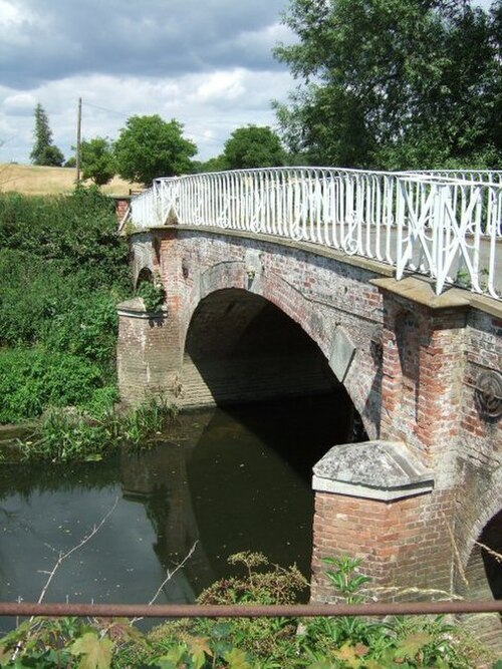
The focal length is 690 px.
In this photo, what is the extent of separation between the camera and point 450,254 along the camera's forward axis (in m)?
5.19

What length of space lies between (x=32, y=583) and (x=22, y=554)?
0.84 metres

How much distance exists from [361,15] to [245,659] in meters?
15.1

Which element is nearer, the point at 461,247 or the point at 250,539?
the point at 461,247

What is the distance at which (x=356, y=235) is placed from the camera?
745 cm

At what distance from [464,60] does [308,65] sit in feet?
13.0

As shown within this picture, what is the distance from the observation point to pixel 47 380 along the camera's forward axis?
13.5 metres

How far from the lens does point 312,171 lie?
8000 millimetres

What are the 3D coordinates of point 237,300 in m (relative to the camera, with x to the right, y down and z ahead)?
(-0.25, -0.64, 12.78)

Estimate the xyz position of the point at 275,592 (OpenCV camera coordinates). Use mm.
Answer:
(218, 2285, 6066)

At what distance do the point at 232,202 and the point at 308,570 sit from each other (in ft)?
17.4

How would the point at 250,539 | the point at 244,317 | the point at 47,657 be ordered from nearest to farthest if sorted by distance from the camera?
the point at 47,657 → the point at 250,539 → the point at 244,317

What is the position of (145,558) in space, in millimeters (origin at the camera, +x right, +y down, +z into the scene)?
(-1410, 2980, 9117)

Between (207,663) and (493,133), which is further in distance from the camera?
(493,133)

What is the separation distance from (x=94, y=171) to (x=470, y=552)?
3977 centimetres

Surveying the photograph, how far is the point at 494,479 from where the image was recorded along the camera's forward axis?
516 cm

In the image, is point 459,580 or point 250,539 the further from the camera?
point 250,539

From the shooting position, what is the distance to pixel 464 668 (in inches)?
154

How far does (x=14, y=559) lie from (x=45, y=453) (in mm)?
3336

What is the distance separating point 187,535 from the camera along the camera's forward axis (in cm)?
982

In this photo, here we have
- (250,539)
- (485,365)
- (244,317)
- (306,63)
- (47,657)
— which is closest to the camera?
(47,657)

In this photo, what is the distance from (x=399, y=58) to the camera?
51.0 feet

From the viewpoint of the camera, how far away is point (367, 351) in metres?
6.79
